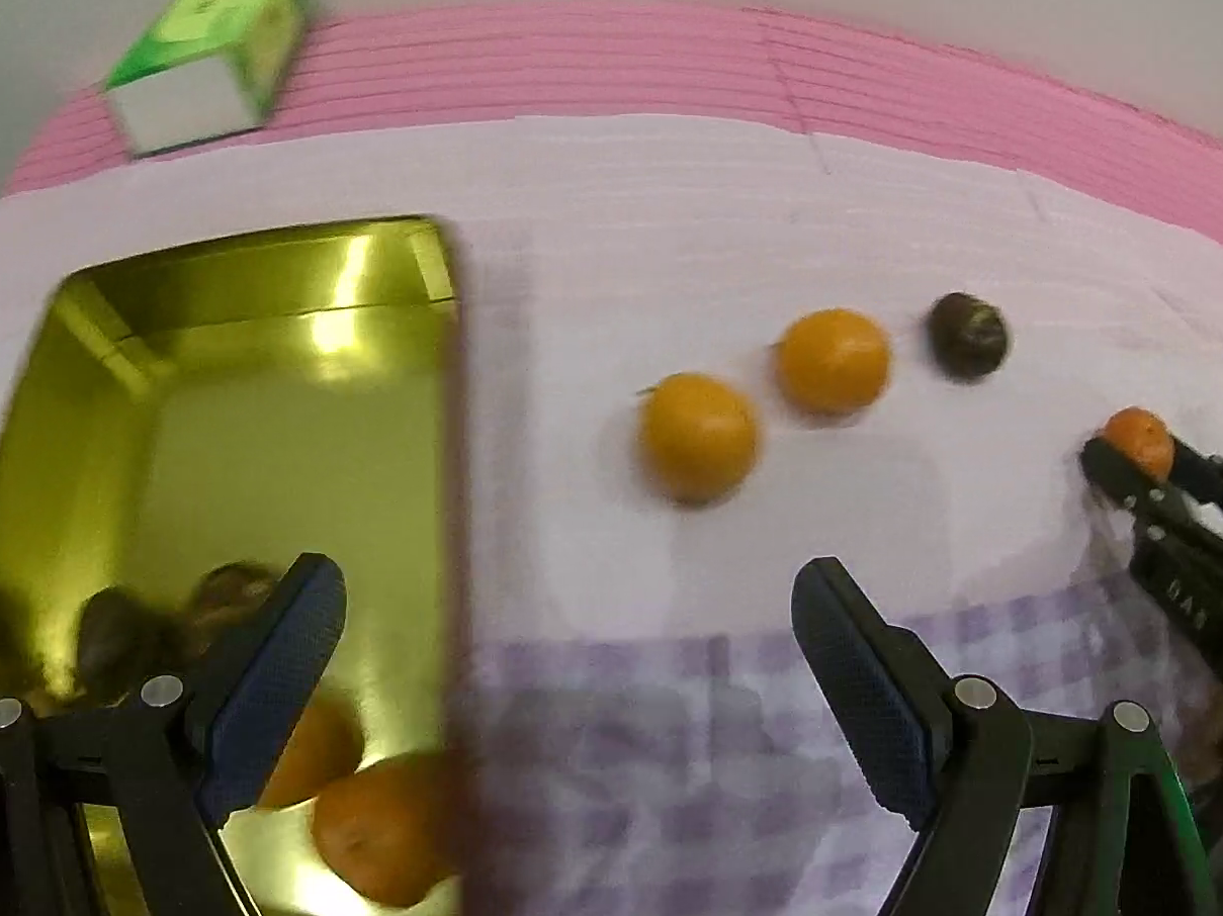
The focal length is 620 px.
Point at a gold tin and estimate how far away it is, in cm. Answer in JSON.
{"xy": [251, 395], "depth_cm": 21.5}
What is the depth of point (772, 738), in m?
0.16
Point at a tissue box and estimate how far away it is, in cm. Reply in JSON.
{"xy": [206, 67], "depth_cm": 26.1}
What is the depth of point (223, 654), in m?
0.07
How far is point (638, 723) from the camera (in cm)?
16.1
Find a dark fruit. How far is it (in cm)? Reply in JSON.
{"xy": [970, 337], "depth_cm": 20.7}
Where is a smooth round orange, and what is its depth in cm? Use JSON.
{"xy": [701, 437], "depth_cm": 17.6}
